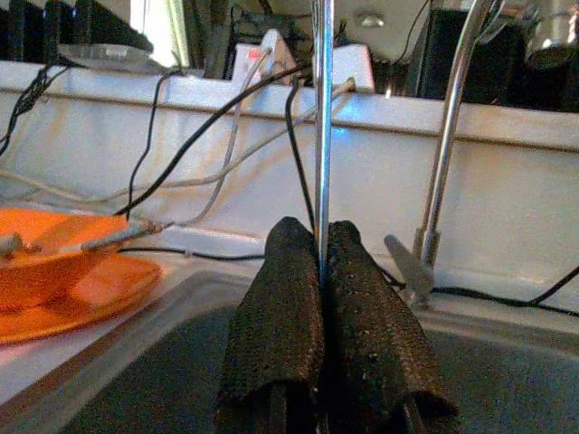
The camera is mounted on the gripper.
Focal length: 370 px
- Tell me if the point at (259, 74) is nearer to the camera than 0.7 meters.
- yes
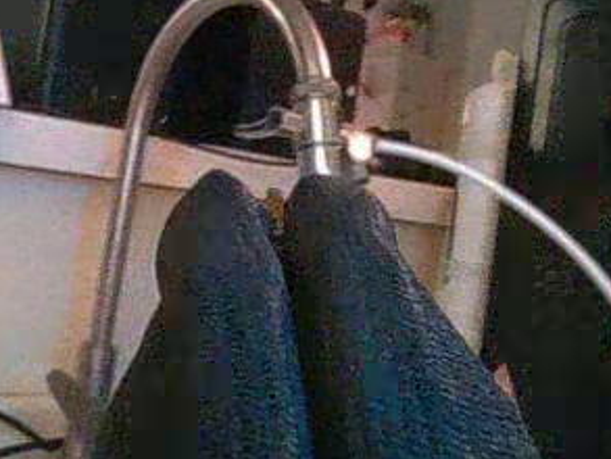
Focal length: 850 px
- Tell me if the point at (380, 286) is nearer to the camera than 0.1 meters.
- yes
